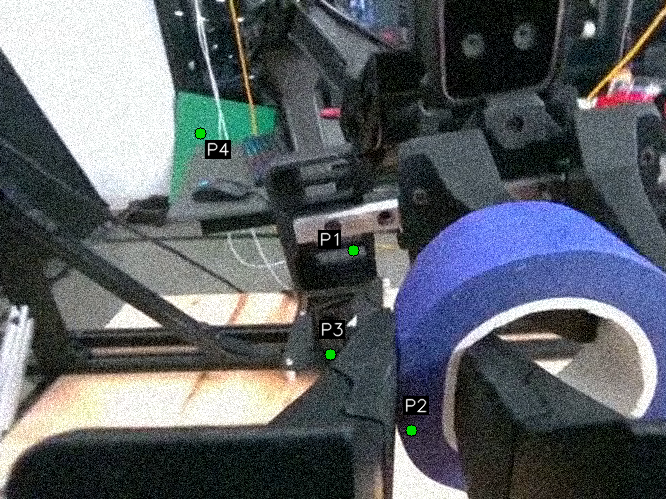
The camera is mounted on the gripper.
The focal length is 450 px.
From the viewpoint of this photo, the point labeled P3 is 22.5 inches away.
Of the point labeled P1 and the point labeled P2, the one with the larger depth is the point labeled P1.
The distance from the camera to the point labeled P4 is 138.2 inches.
